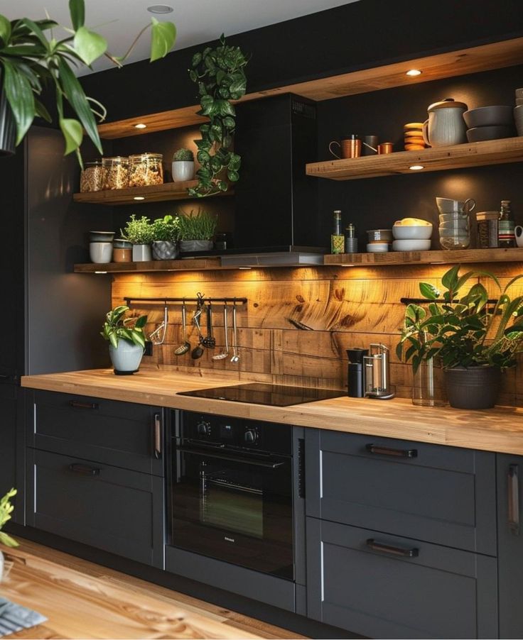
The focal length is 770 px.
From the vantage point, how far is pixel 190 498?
11.4 ft

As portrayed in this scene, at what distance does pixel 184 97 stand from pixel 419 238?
151 cm

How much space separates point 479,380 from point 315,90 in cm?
152

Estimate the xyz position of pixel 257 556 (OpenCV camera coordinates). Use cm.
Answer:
(-2, 99, 321)

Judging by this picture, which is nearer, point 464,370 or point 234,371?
point 464,370

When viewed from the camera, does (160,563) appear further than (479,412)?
Yes

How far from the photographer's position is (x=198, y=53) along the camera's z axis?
12.2 feet

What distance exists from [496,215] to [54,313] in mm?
2557

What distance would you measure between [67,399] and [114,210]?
132 cm

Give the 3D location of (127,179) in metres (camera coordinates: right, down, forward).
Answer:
(-0.75, -0.79, 4.32)

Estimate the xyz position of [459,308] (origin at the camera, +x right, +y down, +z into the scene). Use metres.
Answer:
(0.78, -0.05, 3.02)

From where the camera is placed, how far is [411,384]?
134 inches

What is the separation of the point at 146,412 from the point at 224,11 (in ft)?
6.23

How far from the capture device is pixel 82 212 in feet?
15.0

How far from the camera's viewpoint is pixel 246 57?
3748 millimetres

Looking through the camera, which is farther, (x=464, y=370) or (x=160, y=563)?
(x=160, y=563)

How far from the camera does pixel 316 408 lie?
307 centimetres

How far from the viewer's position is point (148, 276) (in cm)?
457

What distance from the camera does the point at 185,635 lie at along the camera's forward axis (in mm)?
1421

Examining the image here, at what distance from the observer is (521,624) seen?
245cm

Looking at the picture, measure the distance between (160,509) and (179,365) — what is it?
1034mm

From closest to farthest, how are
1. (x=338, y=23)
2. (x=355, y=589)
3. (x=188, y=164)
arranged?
1. (x=355, y=589)
2. (x=338, y=23)
3. (x=188, y=164)

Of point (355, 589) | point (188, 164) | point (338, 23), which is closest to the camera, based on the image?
point (355, 589)
